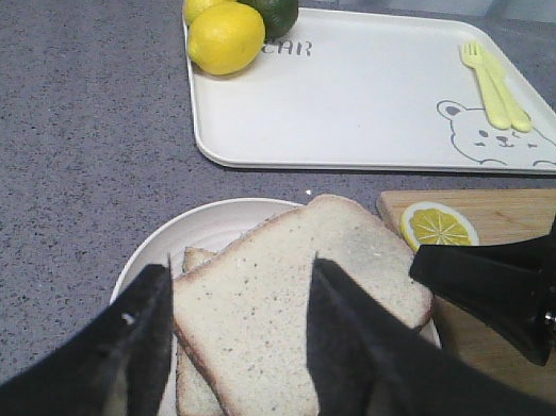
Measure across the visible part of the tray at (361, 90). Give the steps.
True size ≈ 37.3 cm
Edge pixels: (190, 86), (537, 93)
Size in the image = √((537 - 190)² + (93 - 86)²) = 347 px
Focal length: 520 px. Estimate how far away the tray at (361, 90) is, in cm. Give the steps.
Distance = focal length · true size / size in the image = 520 · 37.3 / 347 = 55.9 cm
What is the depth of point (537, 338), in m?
0.24
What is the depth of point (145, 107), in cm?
46.5
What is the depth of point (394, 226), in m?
0.40
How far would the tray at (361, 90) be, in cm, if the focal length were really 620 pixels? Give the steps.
Distance = focal length · true size / size in the image = 620 · 37.3 / 347 = 66.6 cm
